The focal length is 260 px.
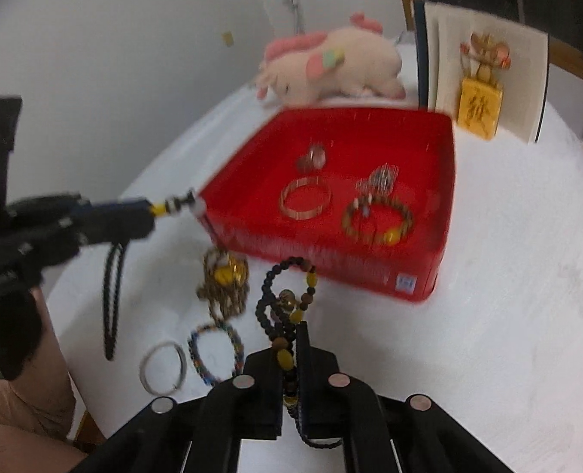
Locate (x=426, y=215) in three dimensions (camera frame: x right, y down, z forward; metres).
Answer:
(0.142, -0.025, 0.251)

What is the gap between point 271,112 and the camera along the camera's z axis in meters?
0.554

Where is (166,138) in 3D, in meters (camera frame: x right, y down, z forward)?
(-0.639, -0.524, 1.195)

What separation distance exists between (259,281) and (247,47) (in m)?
1.796

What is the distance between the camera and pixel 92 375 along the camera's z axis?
0.768 ft

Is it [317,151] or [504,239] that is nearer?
[504,239]

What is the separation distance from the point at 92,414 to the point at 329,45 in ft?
2.279

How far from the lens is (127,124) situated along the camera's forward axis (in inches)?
38.82

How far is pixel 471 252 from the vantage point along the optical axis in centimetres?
20.8

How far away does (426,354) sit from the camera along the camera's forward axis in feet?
0.547

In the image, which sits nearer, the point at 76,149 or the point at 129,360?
the point at 129,360

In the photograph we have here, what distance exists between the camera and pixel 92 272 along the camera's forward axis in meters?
0.376

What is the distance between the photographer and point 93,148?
0.874 metres

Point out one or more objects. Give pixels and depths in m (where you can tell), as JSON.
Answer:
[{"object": "silver bangle", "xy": [162, 367]}, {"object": "white bed", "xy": [504, 314], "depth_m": 0.162}, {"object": "dark bead strand", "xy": [276, 292]}, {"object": "multicoloured bead bracelet", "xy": [215, 352]}, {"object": "gold pendant chain", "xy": [225, 286]}]

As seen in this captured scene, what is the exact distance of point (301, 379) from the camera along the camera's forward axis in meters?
0.079

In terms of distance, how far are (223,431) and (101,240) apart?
0.346ft

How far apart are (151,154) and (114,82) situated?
435 mm

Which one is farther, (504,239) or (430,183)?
(430,183)
